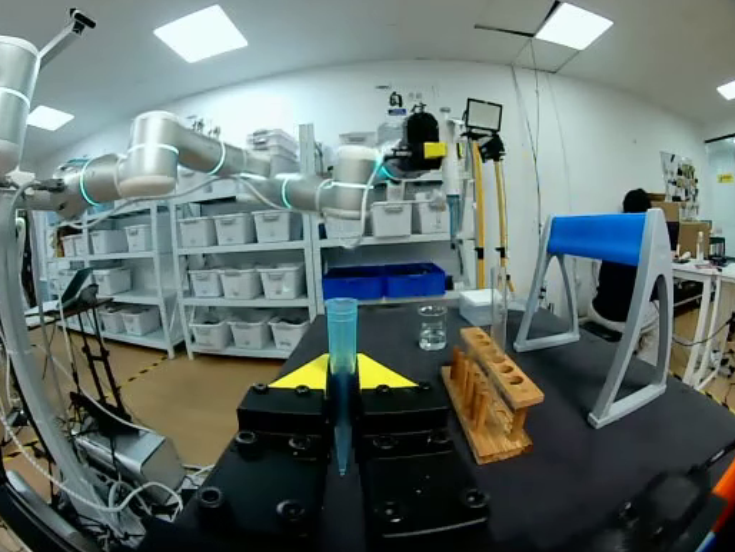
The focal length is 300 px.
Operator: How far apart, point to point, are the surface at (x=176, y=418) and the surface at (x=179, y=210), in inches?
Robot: 76.4 inches
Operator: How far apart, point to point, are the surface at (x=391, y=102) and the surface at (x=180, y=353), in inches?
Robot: 118.2 inches
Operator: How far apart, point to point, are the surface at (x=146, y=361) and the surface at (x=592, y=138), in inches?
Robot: 196.5 inches
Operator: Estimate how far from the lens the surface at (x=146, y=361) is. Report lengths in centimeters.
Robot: 208.4 centimeters
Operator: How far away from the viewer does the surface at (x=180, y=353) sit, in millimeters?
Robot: 2324 millimeters
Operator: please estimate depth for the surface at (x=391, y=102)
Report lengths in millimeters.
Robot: 2385 millimeters
